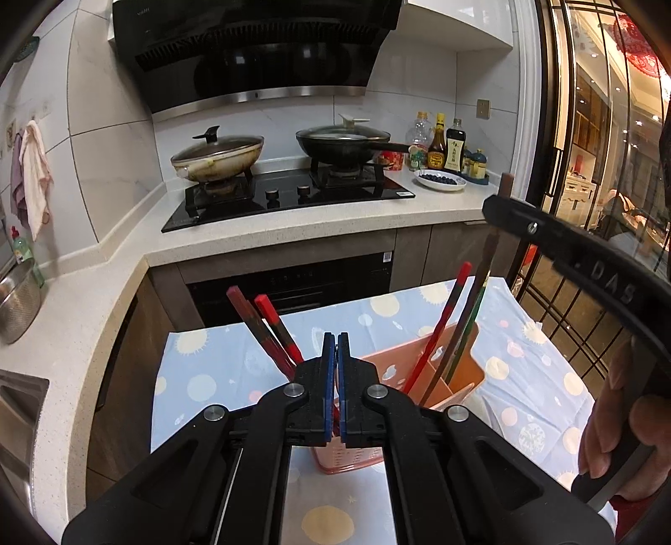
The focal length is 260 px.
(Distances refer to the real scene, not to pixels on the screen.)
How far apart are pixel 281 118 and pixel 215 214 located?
561 mm

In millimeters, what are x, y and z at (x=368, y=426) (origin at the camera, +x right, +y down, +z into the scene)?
(10, 46, 67)

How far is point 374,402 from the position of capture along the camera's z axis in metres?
0.074

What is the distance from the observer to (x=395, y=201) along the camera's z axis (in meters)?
0.726

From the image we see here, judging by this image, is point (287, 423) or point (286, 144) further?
point (286, 144)

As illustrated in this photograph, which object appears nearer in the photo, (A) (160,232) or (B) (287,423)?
(B) (287,423)

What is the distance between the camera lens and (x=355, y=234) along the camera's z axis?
2.182 feet

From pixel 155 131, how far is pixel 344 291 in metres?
1.033

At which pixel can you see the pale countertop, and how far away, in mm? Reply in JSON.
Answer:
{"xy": [294, 235], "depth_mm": 607}

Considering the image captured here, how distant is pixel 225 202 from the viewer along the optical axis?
72.9 centimetres

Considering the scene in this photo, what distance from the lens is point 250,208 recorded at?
684 mm

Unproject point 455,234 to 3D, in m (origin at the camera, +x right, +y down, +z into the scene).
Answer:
(0.384, -0.123, 0.761)

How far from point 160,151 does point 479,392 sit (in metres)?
1.312

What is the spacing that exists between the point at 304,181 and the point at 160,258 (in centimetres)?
54.6

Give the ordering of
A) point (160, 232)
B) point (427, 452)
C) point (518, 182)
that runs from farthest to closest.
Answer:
point (518, 182) → point (160, 232) → point (427, 452)

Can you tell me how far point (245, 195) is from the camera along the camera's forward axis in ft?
2.458

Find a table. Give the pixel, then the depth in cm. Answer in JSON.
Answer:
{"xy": [218, 369], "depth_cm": 34.1}

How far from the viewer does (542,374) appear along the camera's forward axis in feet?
1.019

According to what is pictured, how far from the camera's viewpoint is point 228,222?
2.048 ft

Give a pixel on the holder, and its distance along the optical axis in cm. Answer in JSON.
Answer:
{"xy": [470, 377], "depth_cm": 24.2}

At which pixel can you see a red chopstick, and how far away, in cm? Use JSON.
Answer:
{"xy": [440, 327], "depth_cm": 21.6}
